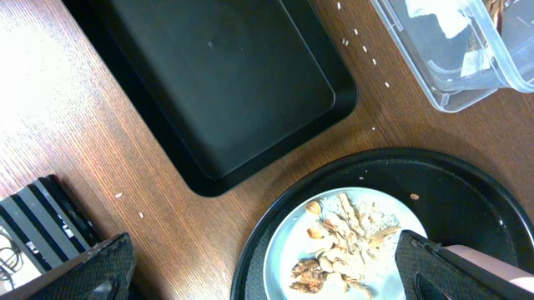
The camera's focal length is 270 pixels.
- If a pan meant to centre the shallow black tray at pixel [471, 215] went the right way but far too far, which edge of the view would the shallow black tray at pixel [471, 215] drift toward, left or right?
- left
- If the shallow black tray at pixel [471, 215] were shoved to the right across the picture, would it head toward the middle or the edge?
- the edge
